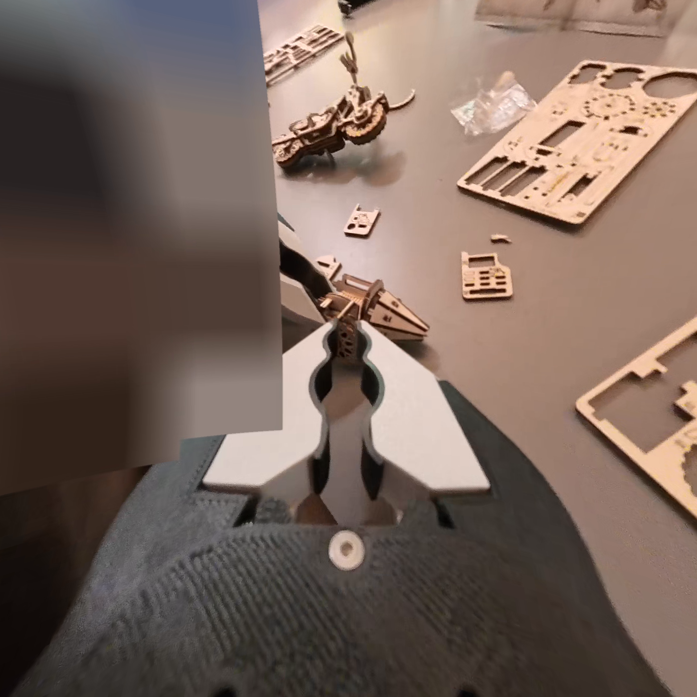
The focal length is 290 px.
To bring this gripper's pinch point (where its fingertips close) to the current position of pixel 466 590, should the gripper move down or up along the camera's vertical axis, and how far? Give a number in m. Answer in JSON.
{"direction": "down", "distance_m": 0.052}

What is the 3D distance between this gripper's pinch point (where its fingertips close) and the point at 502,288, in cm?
10.1

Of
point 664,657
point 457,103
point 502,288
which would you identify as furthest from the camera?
point 457,103

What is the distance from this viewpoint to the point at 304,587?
1.79 inches

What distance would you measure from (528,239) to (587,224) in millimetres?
34

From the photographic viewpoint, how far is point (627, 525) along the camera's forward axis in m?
0.12

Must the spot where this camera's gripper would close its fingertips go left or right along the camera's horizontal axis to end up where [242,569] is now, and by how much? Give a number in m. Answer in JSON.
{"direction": "left", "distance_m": 0.017}

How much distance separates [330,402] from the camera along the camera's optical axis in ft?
0.60

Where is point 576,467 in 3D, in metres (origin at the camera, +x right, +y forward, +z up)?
(0.105, 0.135, -0.055)

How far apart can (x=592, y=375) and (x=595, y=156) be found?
0.16 m

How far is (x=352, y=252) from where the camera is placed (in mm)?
230

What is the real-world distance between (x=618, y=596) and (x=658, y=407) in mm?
82

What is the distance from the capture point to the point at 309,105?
346mm

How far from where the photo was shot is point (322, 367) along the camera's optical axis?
3.95 inches

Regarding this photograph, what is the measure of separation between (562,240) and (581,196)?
3.3cm

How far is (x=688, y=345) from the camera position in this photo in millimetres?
143

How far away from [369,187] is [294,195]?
7.5 cm

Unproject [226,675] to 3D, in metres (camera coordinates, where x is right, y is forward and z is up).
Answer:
(-0.016, 0.038, -0.042)

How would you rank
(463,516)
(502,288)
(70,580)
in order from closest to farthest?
(463,516) → (70,580) → (502,288)

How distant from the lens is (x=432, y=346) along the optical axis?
0.589 feet

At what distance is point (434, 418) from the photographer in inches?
3.16

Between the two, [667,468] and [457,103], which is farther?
[457,103]

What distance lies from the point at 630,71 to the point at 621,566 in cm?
34.4

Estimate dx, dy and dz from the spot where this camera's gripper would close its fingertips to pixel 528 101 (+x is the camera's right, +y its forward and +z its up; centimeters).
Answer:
(14.6, 8.5, 18.7)

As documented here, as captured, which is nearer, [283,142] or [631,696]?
[631,696]

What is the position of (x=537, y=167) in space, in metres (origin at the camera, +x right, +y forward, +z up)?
(0.136, 0.211, 0.130)

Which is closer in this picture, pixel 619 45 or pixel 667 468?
pixel 667 468
